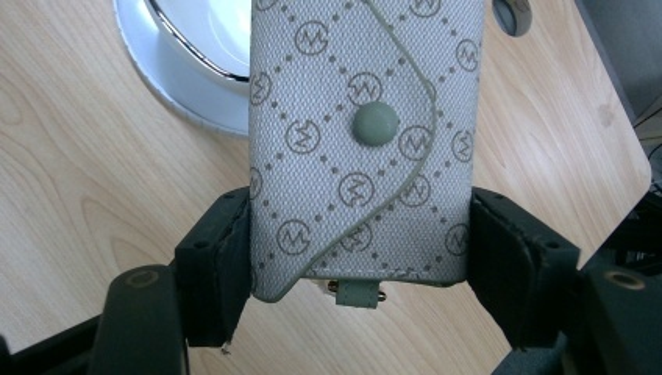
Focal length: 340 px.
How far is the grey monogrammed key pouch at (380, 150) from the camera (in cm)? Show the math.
True size ≈ 5.5 cm
Endpoints: (250, 150), (472, 150)
Size in the image = 472 - 250 = 222 px
Distance = focal length × true size / size in the image = 340 × 5.5 / 222 = 8.4 cm
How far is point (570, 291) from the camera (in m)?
0.07
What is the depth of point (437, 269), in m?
0.09
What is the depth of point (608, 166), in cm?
35.5
